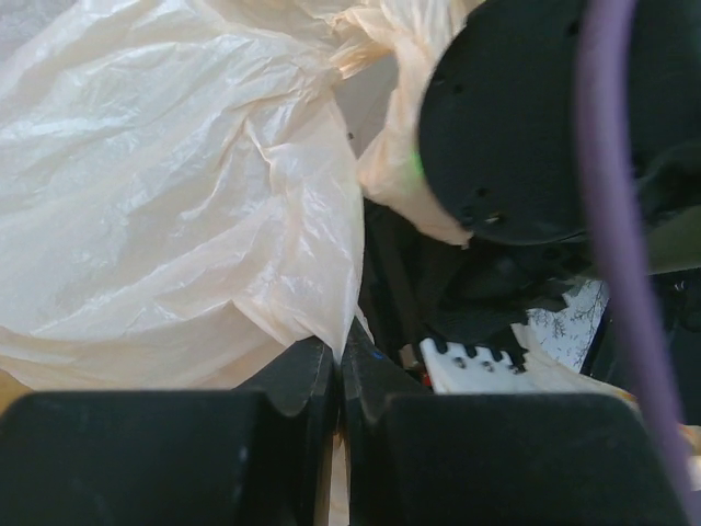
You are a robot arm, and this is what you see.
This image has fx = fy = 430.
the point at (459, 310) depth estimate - 7.2 inches
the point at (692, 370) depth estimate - 15.7 inches
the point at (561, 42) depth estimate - 3.4 inches
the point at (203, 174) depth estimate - 6.5 inches
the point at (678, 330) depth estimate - 15.8 inches
